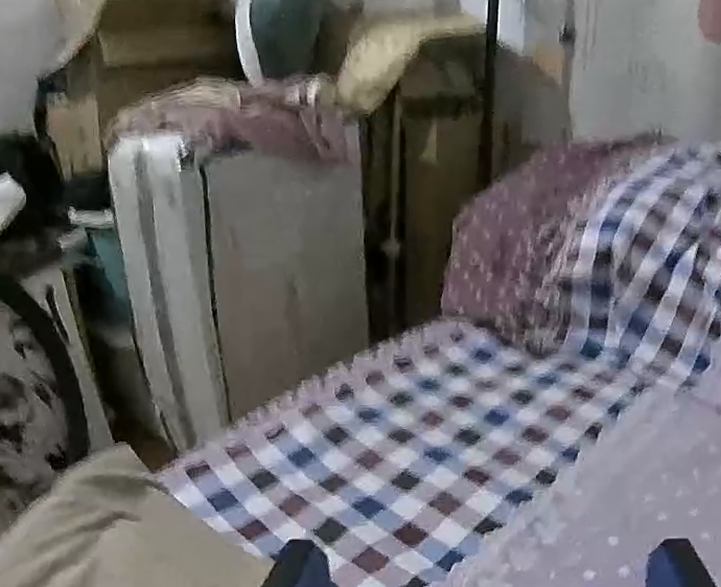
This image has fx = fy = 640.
From this vantage point, how far off is the point at [115, 296]? 134cm
From this vantage point, how far off is the point at [77, 150]? 131cm
From this vantage point, how far off is the point at [436, 573]? 45cm
From this vantage point, how far off is the point at [187, 6]? 126cm
From this vantage point, how far off is the point at [66, 77]? 129cm
